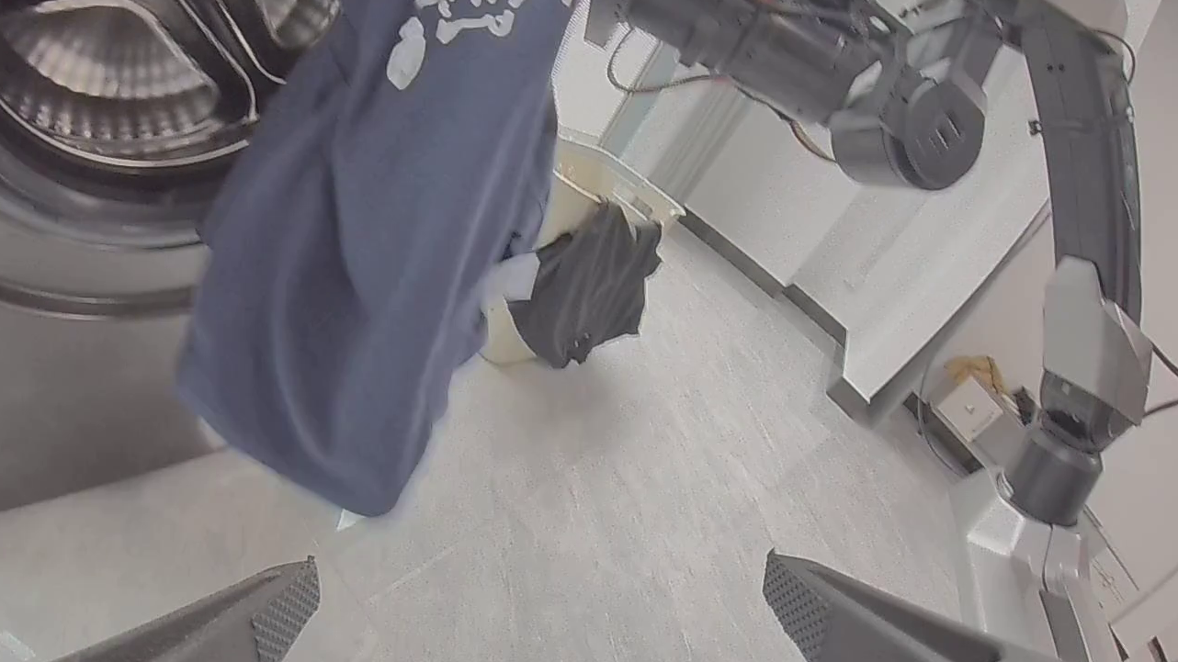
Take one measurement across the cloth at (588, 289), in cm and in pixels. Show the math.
Physical span ~ 25.1 cm
Endpoints: (548, 364), (627, 218)
Span in the image = sqrt((627 - 548)**2 + (364 - 218)**2) = 166 px
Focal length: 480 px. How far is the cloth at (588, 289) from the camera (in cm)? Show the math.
Distance from the camera = focal length * physical span / span in the image = 480 * 25.1 / 166 = 72.6 cm
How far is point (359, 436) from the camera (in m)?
0.22
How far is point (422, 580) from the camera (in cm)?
48.4
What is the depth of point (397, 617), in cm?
43.9
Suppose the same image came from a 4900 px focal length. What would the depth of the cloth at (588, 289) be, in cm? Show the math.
Distance from the camera = focal length * physical span / span in the image = 4900 * 25.1 / 166 = 740.9 cm
